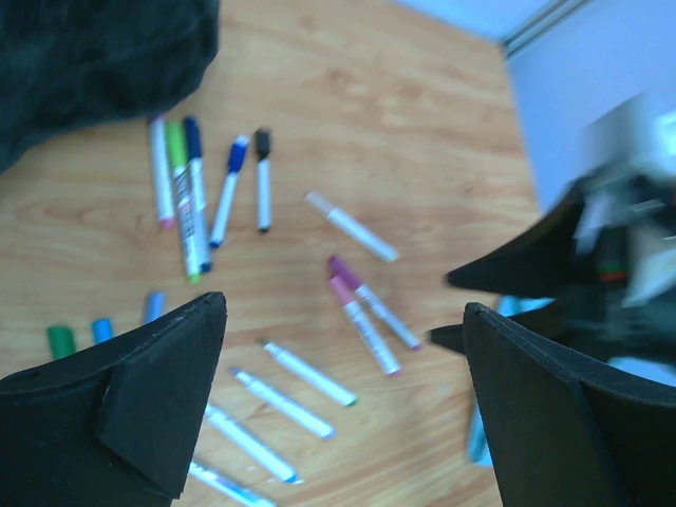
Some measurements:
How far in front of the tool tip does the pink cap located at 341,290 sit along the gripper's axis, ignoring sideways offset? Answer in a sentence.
The along-axis distance from the fingertips to the pink cap located at 341,290 works out to 15.8 centimeters.

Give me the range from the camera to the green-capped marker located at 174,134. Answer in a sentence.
The distance between the lens and the green-capped marker located at 174,134 is 35.8 centimeters.

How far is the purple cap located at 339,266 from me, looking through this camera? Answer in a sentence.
From where the picture was taken, the purple cap located at 339,266 is about 41.7 centimeters away.

